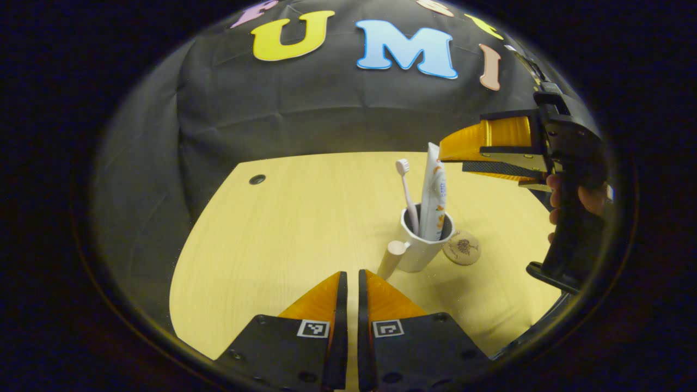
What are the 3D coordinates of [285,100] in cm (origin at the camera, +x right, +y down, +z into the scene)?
(-23.4, -41.1, 51.2)

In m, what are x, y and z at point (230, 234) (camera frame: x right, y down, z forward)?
(-0.262, 0.092, 0.309)

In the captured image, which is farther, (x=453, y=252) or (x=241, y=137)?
(x=241, y=137)

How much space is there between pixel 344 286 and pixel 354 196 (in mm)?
309

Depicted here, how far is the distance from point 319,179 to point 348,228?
0.200 meters

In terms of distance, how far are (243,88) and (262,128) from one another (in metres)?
0.236

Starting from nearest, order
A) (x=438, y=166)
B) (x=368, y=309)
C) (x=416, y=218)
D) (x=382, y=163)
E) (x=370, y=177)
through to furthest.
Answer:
(x=368, y=309) < (x=438, y=166) < (x=416, y=218) < (x=370, y=177) < (x=382, y=163)

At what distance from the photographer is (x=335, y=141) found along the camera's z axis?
0.609 meters

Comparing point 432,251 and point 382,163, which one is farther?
point 382,163

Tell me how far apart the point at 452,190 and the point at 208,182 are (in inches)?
41.51

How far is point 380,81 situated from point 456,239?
603 millimetres

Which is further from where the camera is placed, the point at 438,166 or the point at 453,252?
the point at 453,252

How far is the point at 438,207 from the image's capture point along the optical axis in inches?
7.51

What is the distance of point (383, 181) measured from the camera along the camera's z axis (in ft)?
1.498

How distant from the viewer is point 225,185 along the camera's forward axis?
0.456 metres

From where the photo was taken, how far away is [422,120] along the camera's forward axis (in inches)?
21.51

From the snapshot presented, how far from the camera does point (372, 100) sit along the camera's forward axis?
517mm

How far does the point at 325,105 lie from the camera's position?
1.742ft

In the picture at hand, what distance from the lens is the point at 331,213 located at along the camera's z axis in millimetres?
367

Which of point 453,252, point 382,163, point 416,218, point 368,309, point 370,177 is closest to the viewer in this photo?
point 368,309

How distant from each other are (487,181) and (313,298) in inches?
24.99

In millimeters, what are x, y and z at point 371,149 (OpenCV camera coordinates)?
(87, -207, 627)

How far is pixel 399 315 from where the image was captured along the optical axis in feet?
0.248
